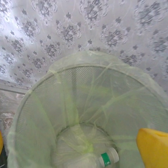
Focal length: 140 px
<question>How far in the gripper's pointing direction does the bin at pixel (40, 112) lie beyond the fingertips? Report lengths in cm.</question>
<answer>16.9 cm</answer>
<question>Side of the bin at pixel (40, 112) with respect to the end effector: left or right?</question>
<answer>Left</answer>
